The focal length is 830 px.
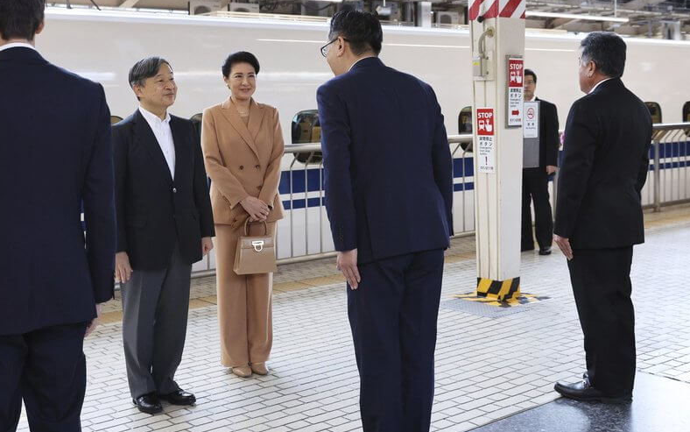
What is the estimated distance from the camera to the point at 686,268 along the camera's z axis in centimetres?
816

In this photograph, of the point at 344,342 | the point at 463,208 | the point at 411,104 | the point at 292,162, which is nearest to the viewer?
the point at 411,104

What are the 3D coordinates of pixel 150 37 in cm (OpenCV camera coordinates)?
(-173, -158, 734)

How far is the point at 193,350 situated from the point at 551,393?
2.42 m

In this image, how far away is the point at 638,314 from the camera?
6380mm

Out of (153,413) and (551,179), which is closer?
(153,413)

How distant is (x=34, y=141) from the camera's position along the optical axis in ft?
8.36

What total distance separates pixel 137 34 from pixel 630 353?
4968 mm

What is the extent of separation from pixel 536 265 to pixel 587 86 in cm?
439

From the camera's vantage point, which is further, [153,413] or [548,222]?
[548,222]

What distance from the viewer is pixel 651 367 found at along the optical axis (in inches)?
198

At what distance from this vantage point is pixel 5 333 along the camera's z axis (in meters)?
2.54

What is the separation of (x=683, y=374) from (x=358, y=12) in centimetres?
301

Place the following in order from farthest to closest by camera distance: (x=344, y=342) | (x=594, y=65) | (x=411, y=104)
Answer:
1. (x=344, y=342)
2. (x=594, y=65)
3. (x=411, y=104)

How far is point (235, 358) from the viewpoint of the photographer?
506cm

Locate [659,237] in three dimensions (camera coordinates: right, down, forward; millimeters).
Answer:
(3824, 255, 10086)

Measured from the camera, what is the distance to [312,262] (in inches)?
359

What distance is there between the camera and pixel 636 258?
8.76 m

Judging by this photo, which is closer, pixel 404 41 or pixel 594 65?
pixel 594 65

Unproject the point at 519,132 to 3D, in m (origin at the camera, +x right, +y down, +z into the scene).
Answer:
(1.39, -0.66, 6.63)

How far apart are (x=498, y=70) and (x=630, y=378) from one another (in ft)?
9.40

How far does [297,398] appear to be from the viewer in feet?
15.2

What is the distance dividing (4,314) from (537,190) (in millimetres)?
7245
